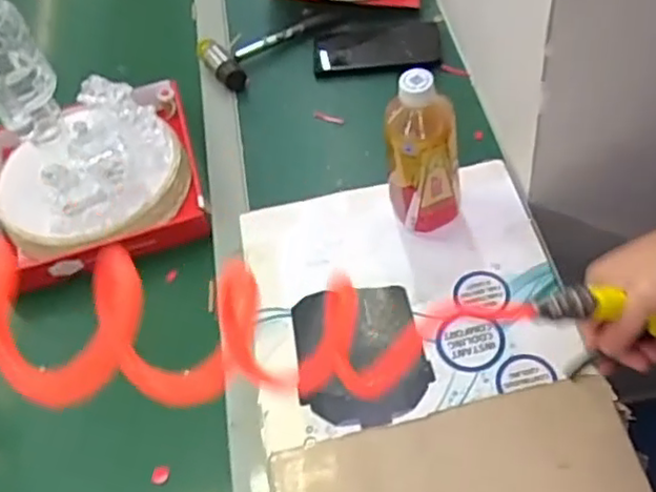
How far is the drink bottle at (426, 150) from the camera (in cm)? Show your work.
Opposite edges: (415, 68), (427, 233)
Physical size: about 16.3 cm
Apparent size = sqrt((427 - 415)^2 + (233 - 68)^2) = 165 px
Focal length: about 690 px
Depth = focal length * physical size / apparent size = 690 * 16.3 / 165 = 68.2 cm
